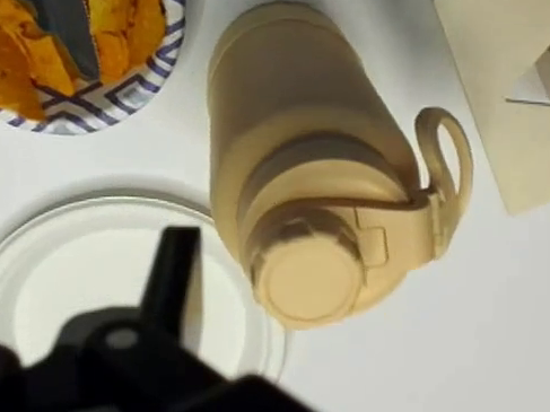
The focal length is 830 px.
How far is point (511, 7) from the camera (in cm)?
39.3
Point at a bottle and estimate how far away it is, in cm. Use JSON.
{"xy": [330, 217], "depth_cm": 29.7}
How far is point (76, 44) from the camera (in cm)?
49.5
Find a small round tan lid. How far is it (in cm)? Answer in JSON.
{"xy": [310, 279], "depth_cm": 29.1}
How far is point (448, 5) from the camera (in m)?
0.39
